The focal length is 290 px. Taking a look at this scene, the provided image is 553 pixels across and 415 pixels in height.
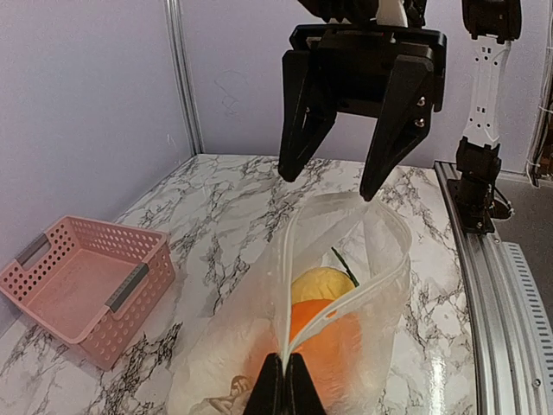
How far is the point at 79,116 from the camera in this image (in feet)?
1.62

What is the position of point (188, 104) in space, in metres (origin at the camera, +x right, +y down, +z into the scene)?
(-0.290, -0.339, 0.834)

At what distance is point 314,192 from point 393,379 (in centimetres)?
42.6

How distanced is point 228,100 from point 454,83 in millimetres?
626

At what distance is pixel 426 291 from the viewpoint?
37.1 centimetres

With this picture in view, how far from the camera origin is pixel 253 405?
6.2cm

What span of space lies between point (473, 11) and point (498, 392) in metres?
0.53

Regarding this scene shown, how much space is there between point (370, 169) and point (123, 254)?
468 mm

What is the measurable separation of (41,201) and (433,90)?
0.63 metres

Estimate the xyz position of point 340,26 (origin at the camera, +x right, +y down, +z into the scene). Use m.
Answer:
(0.037, -0.118, 0.156)

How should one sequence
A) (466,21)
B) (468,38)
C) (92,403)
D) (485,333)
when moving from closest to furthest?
(92,403) < (485,333) < (466,21) < (468,38)

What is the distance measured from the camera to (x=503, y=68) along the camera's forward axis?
33.5 centimetres

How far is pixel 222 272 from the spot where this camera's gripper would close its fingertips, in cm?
36.6

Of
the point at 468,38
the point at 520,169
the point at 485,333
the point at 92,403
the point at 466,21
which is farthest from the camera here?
the point at 520,169

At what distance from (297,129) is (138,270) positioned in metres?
0.28

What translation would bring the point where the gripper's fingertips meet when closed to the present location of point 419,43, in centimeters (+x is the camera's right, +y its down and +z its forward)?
(7.9, -15.2, 4.4)

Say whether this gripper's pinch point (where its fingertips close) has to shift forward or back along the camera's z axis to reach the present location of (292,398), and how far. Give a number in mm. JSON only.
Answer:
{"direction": "back", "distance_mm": 27}

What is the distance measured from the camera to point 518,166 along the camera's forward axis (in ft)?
2.04

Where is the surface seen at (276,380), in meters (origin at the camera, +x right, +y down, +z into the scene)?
(-0.002, 0.047, 0.073)

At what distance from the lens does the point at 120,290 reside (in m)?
0.31

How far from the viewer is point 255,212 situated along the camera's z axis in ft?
1.90

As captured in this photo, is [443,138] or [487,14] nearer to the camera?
[487,14]

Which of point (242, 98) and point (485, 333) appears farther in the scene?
point (242, 98)

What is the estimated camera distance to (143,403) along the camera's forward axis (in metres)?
0.26

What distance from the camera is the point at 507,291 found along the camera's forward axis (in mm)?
338

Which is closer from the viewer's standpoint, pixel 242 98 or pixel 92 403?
pixel 92 403

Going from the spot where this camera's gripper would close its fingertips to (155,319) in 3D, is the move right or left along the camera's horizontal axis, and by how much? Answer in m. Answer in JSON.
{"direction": "left", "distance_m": 0.182}
